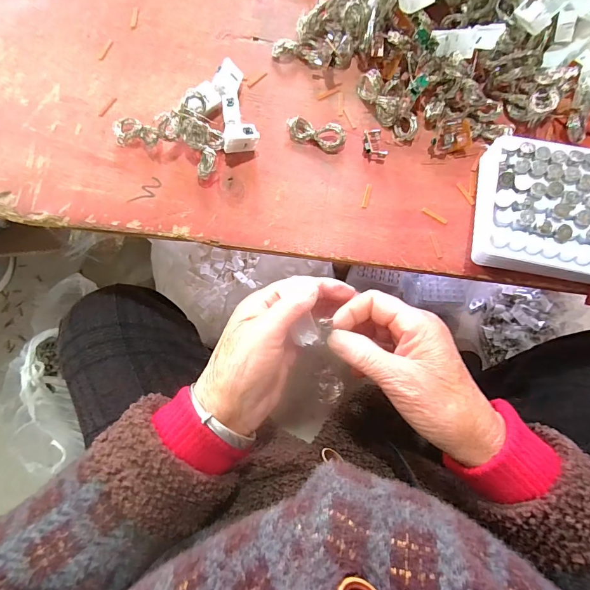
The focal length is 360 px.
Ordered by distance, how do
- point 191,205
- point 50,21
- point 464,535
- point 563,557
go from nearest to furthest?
1. point 464,535
2. point 563,557
3. point 191,205
4. point 50,21

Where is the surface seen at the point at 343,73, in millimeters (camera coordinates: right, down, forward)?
(44, -200, 322)

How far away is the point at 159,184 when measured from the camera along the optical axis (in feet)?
0.992

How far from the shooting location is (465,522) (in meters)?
0.178

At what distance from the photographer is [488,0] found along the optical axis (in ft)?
0.966

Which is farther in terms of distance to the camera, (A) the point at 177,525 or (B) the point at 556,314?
(B) the point at 556,314

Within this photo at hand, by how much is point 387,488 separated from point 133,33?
1.397 ft

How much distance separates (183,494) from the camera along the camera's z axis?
219 mm

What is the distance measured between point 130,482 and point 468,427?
0.204 m

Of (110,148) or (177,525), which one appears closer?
(177,525)

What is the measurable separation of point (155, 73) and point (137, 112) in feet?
0.140

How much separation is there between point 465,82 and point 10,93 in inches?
15.72

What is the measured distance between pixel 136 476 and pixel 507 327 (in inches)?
28.61

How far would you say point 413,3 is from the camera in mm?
286

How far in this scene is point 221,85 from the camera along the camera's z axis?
30.1cm

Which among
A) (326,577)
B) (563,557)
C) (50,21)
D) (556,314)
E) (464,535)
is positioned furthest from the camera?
(556,314)

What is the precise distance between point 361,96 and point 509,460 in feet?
0.973

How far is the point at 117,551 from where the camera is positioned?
0.698 ft

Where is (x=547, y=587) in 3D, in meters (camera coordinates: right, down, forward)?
(0.125, 0.145, 0.179)

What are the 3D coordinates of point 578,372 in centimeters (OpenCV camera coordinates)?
(29.4, 8.0, 37.4)

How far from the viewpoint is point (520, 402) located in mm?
399

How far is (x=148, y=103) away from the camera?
1.049ft

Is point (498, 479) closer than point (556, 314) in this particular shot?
Yes
